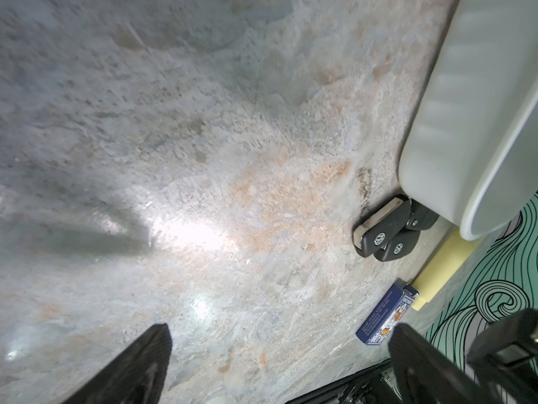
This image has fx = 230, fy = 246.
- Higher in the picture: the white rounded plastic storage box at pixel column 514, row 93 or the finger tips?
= The white rounded plastic storage box at pixel column 514, row 93
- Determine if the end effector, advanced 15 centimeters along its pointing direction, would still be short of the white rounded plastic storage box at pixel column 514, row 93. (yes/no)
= No
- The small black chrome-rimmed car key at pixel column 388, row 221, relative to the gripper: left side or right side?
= right
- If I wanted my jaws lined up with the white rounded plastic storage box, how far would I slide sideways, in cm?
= right 12.1
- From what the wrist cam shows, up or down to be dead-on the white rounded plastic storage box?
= up
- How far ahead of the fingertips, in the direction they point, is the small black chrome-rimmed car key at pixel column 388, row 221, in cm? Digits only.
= 10.8
